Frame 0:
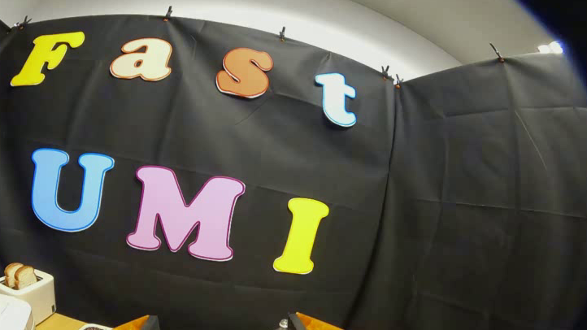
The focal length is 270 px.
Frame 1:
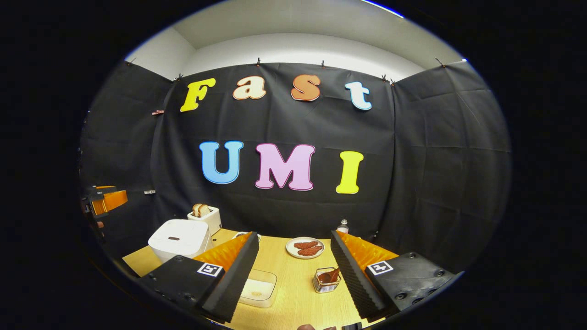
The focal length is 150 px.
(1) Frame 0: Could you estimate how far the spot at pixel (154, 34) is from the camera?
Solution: 820 mm
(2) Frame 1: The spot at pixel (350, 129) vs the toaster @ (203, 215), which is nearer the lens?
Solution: The toaster @ (203, 215)
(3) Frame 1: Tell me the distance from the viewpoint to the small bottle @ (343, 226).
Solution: 640 mm
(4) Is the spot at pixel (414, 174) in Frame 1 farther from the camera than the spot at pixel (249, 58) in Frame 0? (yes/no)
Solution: No
